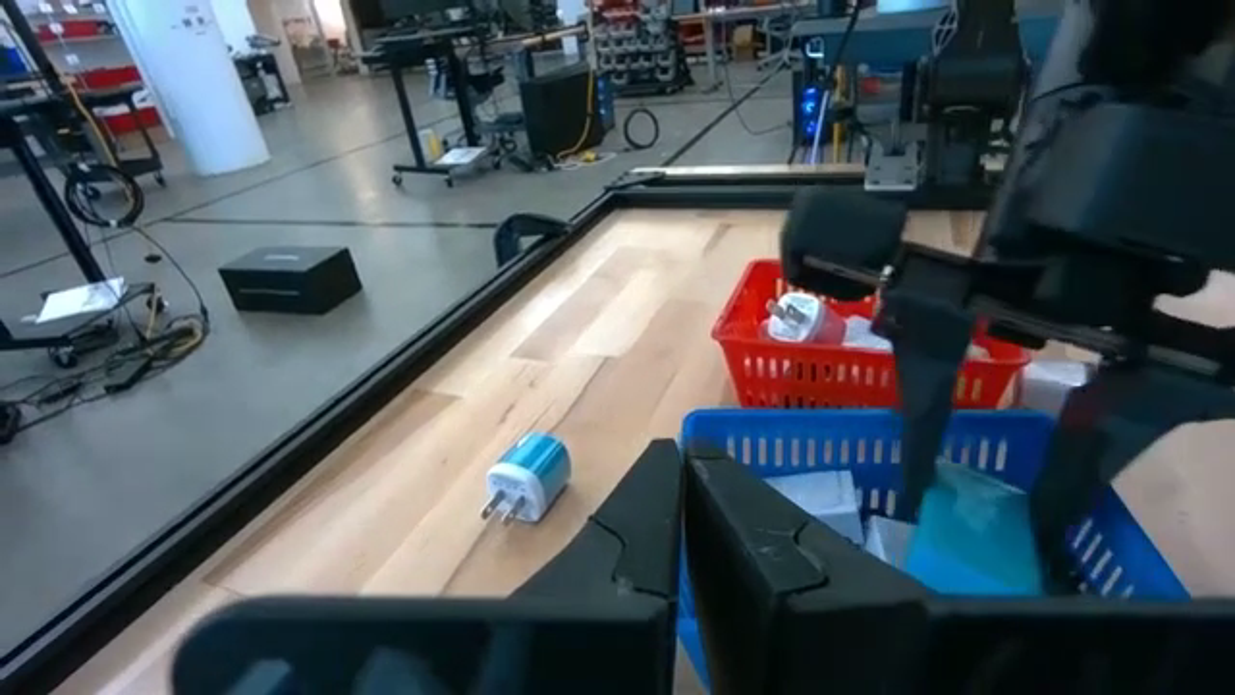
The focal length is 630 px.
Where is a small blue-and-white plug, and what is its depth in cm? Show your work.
Position in the image: (525, 481)
Edges: (501, 512), (557, 441)
Span in the image = √((557 - 501)² + (512 - 441)²) = 90 px
Actual span ≈ 4.5 cm
Distance = focal length × actual span / span in the image = 630 × 4.5 / 90 = 31.5 cm
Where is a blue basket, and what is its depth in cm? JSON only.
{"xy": [786, 443], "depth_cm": 27.4}
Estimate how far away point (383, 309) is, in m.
2.65
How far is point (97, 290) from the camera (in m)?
3.00
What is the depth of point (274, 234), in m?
3.66
